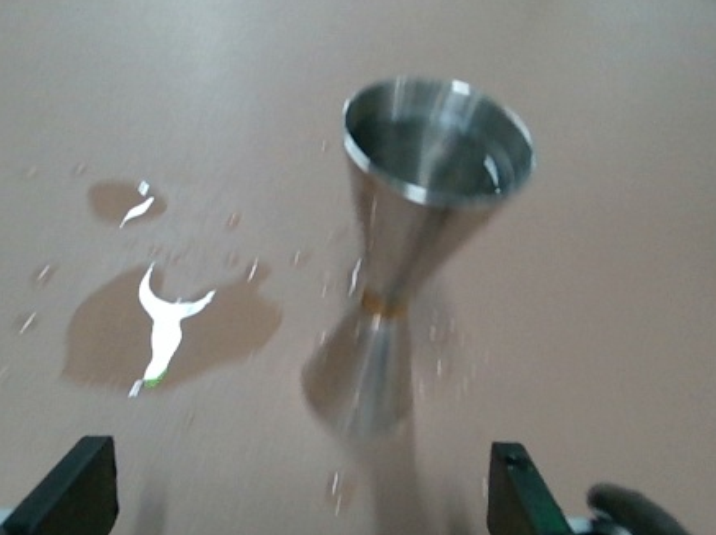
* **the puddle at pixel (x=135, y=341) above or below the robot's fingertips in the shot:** above
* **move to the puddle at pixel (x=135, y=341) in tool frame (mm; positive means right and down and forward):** (-67, -15, +74)
